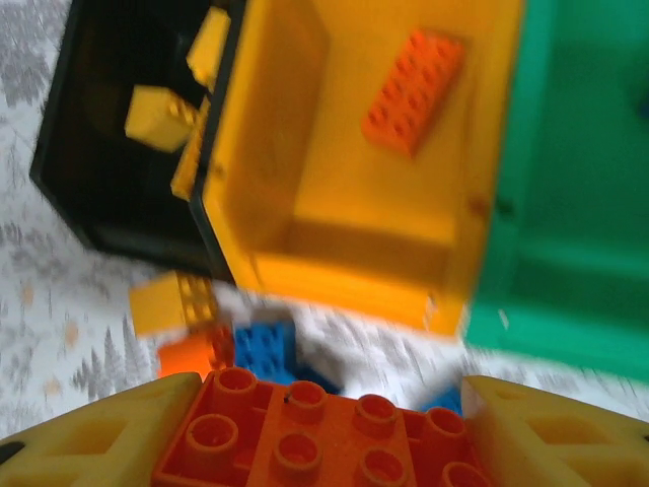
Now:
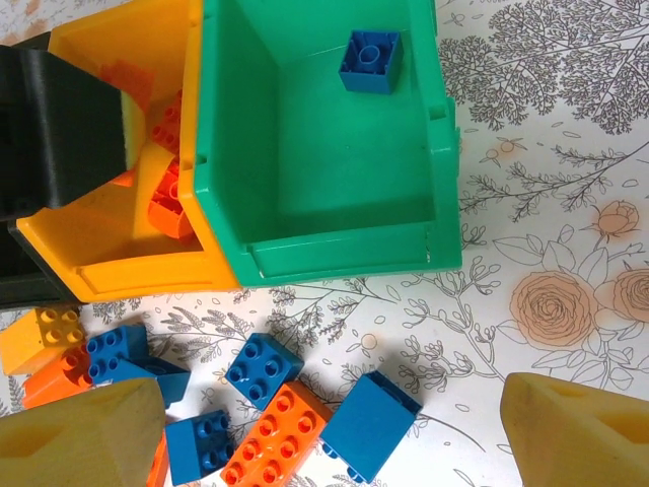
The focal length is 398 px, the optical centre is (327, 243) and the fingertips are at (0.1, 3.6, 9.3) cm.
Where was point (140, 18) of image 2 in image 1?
out of view
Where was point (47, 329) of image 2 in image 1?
[187, 301]
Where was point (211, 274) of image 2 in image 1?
[427, 314]
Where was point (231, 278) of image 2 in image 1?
[452, 327]
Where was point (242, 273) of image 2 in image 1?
[476, 329]
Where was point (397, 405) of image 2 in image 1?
out of view
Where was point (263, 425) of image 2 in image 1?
out of view
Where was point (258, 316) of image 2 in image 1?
[442, 357]
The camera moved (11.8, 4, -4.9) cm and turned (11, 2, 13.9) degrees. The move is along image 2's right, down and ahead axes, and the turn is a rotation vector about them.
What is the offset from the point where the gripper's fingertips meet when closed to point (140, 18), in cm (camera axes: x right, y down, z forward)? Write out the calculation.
Same point in image 1: out of view, so can't triangulate
Estimated depth ≈ 24.6 cm
Right of the camera ≈ -11.8 cm
Down from the camera ≈ -14.1 cm
From the fingertips = (right, down, depth) − fingertips = (-11.8, -14.1, 24.6) − (0.1, 3.6, 9.3) = (-11.9, -17.7, 15.3) cm
Between the fingers? no
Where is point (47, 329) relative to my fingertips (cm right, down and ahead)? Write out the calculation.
Same point in image 1: (187, 301)
Lens distortion: small
Without the rotation = (187, 301) rotated by (-11, -2, -13.9) degrees = (192, 420)
Disparity in x = 192 − 47 = 145 px
Pixels from centre = 192 − 327 = -135 px
Depth = (focal length × move right − pixels from centre × move ahead) / disparity = (398 × 11.8 − (-135) × (-4.9)) / 145 = (4696.4 − 661.5) / 145 = 4034.9 / 145 = 27.8 cm
Right of the camera ≈ -19.9 cm
Down from the camera ≈ 6.1 cm
From the fingertips = (right, down, depth) − fingertips = (-19.9, 6.1, 27.8) − (0.1, 3.6, 9.3) = (-20.0, 2.5, 18.5) cm
Between the fingers? no
